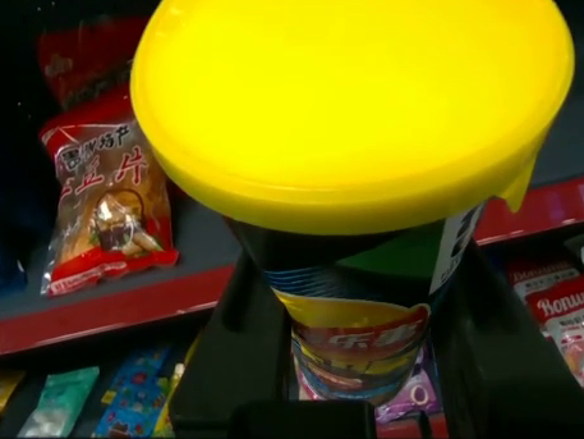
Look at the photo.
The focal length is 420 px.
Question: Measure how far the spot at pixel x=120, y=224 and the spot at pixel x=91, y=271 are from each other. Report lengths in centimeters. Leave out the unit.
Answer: 6.8

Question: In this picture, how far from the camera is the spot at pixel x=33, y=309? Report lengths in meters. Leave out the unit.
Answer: 0.515

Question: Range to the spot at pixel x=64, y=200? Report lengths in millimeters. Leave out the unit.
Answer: 555

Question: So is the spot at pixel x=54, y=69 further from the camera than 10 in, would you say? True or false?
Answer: true

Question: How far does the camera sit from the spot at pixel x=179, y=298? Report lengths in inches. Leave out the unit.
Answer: 18.3

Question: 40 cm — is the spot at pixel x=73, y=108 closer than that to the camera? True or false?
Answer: false

